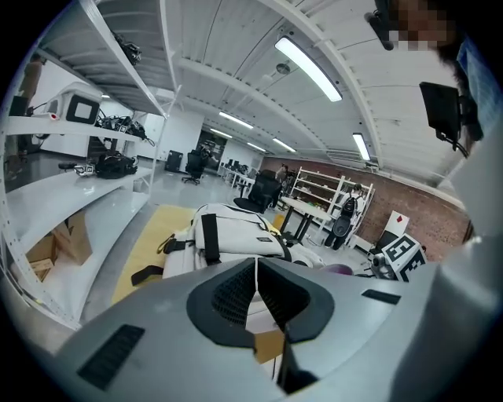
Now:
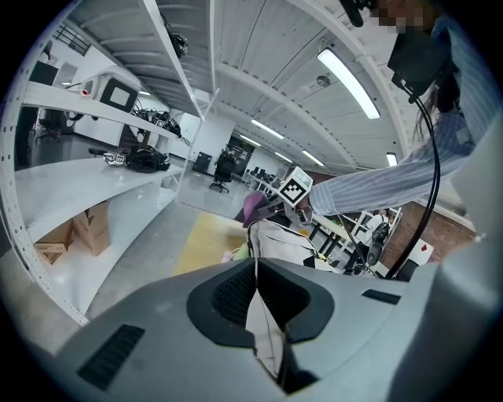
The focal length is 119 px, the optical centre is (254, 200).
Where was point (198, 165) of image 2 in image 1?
[170, 164]
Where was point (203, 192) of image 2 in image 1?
[177, 191]
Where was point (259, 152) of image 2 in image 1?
[232, 144]
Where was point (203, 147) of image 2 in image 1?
[172, 145]
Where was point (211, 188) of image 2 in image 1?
[186, 185]
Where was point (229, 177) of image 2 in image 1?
[203, 173]
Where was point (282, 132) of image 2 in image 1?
[251, 122]
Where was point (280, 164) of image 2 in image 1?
[254, 154]
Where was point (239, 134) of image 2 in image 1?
[209, 128]
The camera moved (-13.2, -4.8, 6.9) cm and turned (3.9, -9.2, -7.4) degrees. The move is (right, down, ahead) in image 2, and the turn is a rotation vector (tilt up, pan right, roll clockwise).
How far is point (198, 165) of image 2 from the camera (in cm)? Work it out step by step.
Same point in image 1: (170, 164)
Lens distortion: too large to triangulate
Depth ≈ 483.3 cm
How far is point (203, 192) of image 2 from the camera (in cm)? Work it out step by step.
Same point in image 1: (177, 191)
Lens distortion: too large to triangulate
Depth ≈ 291.5 cm
